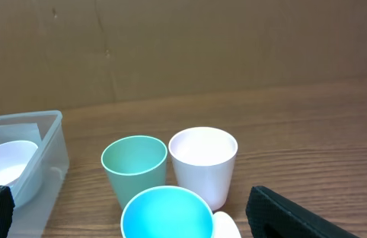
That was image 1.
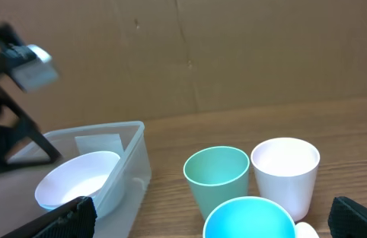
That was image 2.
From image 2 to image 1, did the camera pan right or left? Right.
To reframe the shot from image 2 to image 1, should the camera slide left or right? Right.
